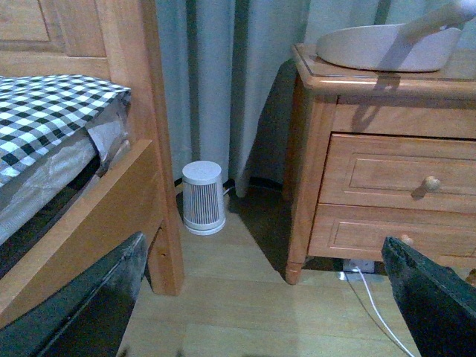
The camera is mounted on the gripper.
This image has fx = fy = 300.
gap fingertips the checked sheet (centimeters) ... 31
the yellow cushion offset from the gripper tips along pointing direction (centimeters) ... no yellow cushion in this image
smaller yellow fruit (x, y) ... no smaller yellow fruit in view
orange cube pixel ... not in this picture
